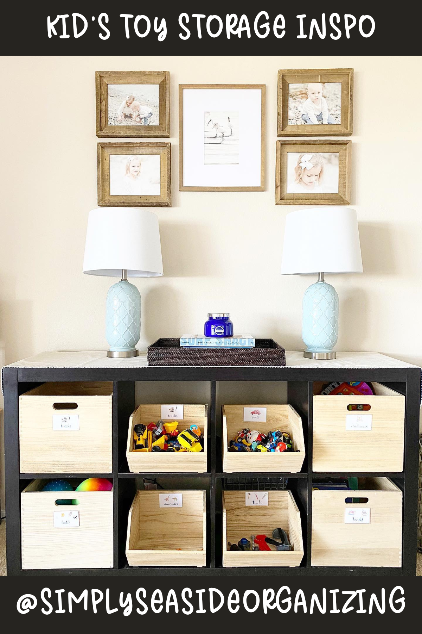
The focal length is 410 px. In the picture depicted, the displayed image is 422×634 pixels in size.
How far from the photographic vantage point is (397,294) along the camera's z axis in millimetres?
1852

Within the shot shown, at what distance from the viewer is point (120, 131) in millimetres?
1811

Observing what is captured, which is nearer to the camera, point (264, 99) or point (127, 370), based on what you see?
point (127, 370)

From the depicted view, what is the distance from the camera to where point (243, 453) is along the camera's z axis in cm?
140

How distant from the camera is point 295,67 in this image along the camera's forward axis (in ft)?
5.95

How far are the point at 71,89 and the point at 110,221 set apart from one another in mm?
760

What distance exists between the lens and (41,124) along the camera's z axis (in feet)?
6.01

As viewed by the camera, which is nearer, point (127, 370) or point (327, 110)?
point (127, 370)

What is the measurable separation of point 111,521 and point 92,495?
4.5 inches

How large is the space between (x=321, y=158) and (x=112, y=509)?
1647mm

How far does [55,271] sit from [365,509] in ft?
5.16

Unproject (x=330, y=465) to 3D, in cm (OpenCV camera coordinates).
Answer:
(42, 52, 145)

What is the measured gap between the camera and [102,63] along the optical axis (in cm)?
182

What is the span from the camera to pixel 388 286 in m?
1.85

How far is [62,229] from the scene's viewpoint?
1.85 meters

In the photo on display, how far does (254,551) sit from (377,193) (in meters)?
1.53

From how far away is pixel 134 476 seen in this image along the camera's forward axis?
1451 millimetres

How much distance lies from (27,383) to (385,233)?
5.29ft

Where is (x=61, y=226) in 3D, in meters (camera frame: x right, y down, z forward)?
(-0.67, -0.41, 1.85)

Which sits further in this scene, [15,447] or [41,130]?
[41,130]

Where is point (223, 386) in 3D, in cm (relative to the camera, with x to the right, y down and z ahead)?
(6, 31, 186)
